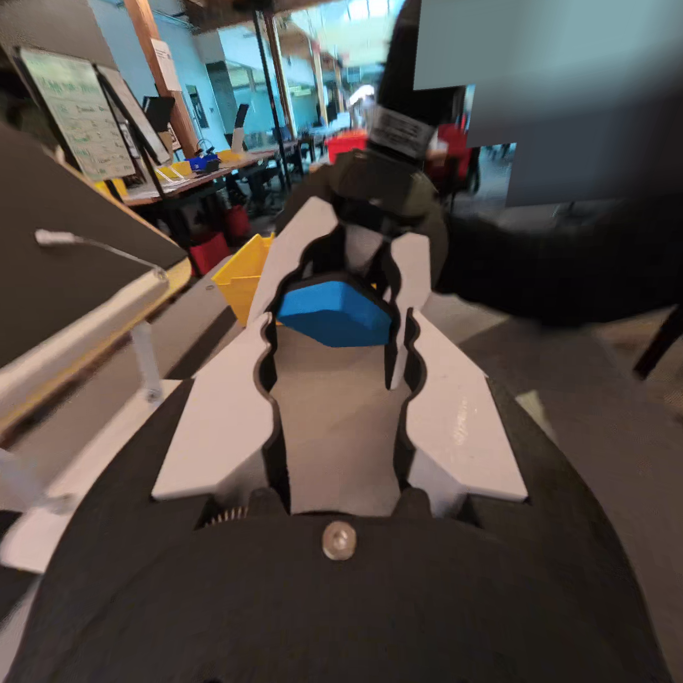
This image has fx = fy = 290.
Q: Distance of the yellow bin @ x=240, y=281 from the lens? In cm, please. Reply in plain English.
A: In this image, the depth of the yellow bin @ x=240, y=281 is roughly 44.3 centimeters.
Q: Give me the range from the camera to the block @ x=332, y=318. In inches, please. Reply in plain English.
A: The range from the camera to the block @ x=332, y=318 is 5.5 inches.
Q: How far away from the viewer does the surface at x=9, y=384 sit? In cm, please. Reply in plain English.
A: The camera is separated from the surface at x=9, y=384 by 17.5 centimeters.
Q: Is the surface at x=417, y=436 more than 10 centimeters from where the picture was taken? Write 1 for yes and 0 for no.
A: 0
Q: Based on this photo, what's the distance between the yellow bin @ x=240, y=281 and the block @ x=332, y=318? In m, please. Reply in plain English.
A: Measured point to point, the yellow bin @ x=240, y=281 and the block @ x=332, y=318 are 0.349 meters apart.
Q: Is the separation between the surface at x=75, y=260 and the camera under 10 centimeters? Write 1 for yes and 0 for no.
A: 0
